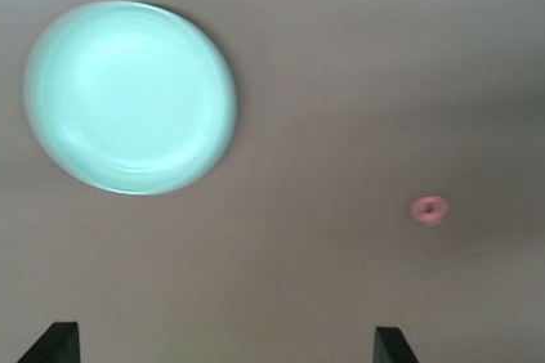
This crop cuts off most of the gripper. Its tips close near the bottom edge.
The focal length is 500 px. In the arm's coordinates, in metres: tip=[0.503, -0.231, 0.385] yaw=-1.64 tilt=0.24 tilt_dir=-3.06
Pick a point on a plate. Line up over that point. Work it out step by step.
Plate: pixel (130, 89)
Where the gripper would land: (234, 106)
Gap right in the picture ≈ -0.108 m
Gap up in the picture ≈ 0.019 m
Picture right, in the arm's axes = (cos(yaw), sin(yaw)) = (cos(-1.64), sin(-1.64)) = (-0.069, -0.998)
Picture up, in the arm's axes = (-sin(yaw), cos(yaw)) = (0.998, -0.069)
Move = gap right × picture right + gap up × picture up = -0.108 × (-0.069, -0.998) + 0.019 × (0.998, -0.069) = (0.026, 0.106) m
Target = tip + move = (0.503, -0.231) + (0.026, 0.106) = (0.529, -0.125) m
Distance to move = √(0.026² + 0.106²) = 0.109 m
Already lined up (within 0.02 m)? 0.109 ≥ 0.02, so no
